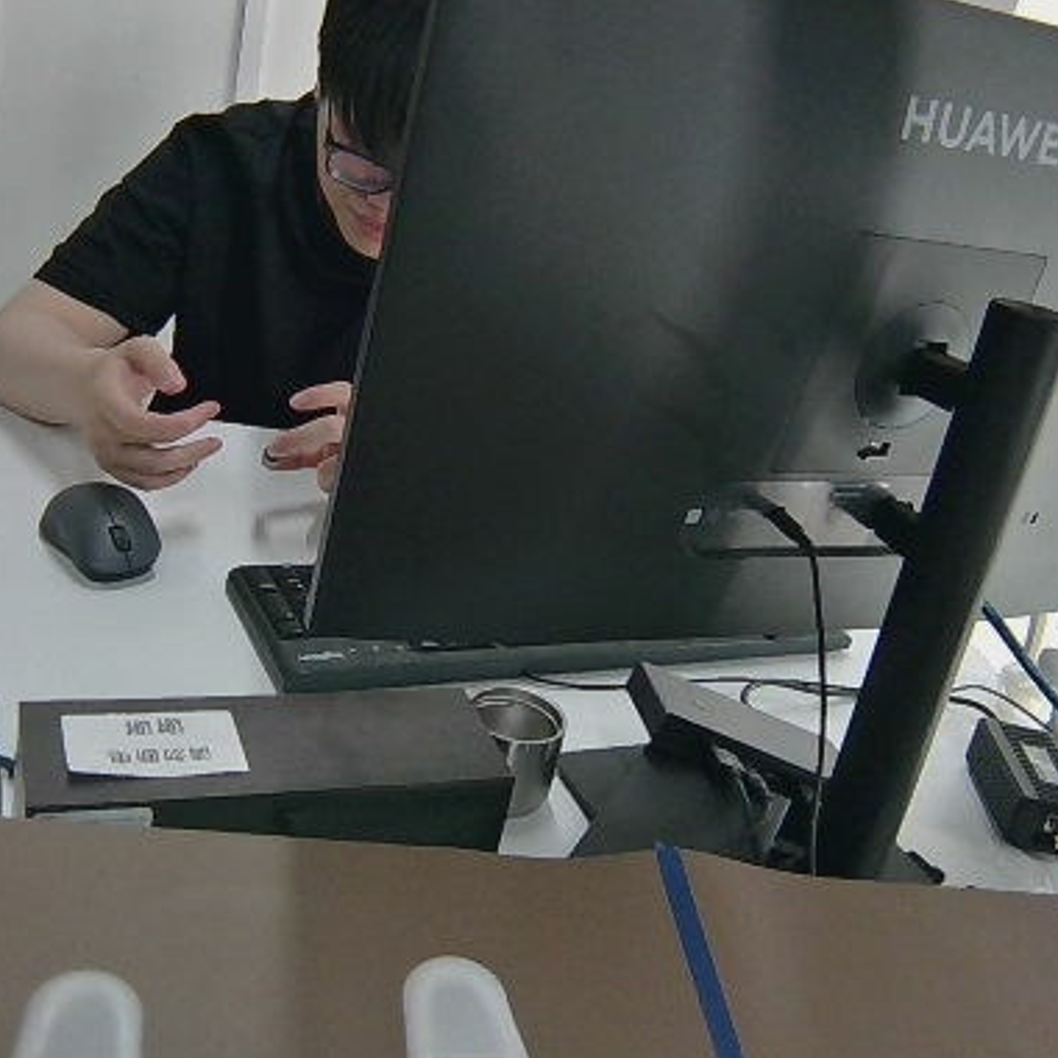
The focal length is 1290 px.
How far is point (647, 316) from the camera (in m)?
0.548
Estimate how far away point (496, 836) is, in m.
0.639
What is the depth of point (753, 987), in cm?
47.4
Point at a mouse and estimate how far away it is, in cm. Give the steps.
Location: (98, 524)
Opposite edges: (71, 563), (138, 496)
Apparent size = √((138 - 71)² + (563 - 496)²) = 95 px
Physical size ≈ 6.6 cm
Depth = focal length · physical size / apparent size = 1290 · 6.6 / 95 = 89.6 cm
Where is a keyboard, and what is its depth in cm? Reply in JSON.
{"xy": [265, 594], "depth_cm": 85.2}
